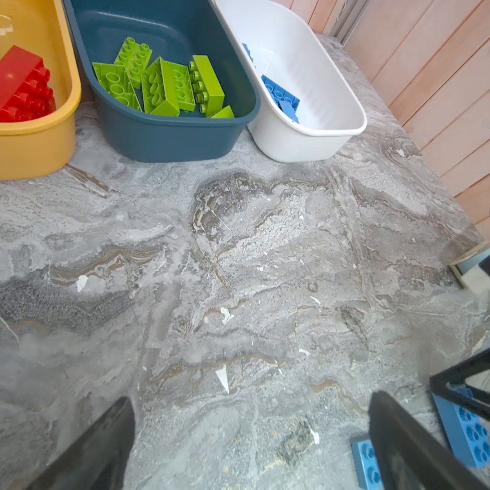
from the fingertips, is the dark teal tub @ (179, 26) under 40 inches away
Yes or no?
Yes.
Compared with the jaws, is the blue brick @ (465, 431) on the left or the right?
Right.
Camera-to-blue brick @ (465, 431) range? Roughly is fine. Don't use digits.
Eleven inches.
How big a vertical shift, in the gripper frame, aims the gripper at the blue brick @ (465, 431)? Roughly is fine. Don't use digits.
Down by seven inches.
